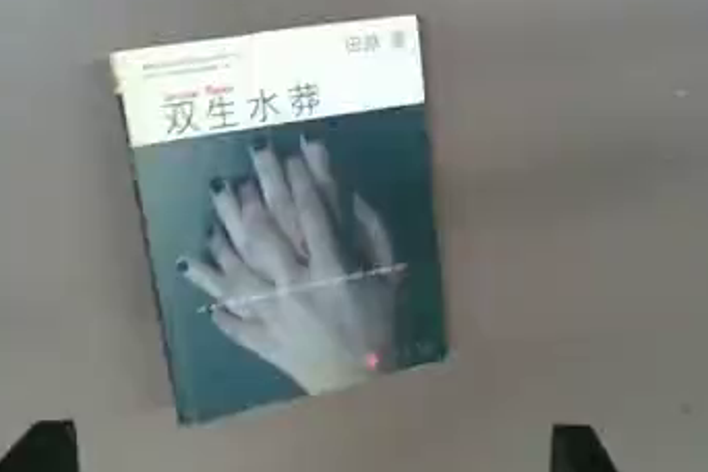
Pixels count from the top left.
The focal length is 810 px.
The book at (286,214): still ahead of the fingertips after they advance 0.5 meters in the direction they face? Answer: no
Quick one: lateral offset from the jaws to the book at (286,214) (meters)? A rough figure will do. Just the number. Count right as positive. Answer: -0.04
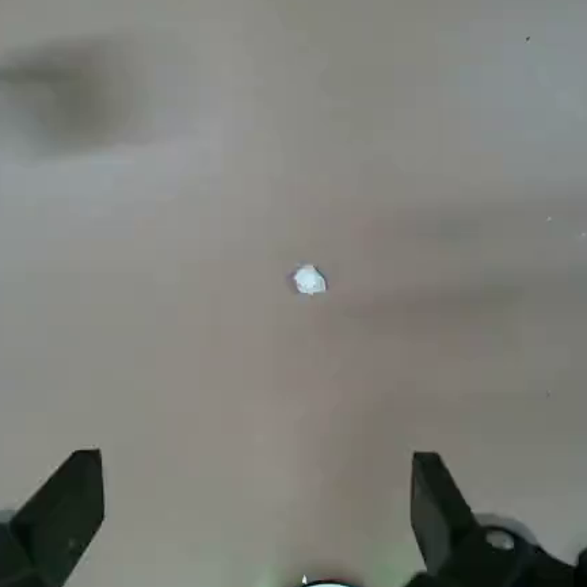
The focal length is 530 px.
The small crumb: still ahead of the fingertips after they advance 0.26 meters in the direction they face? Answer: yes
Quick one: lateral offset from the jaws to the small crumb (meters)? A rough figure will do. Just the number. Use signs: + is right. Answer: +0.03
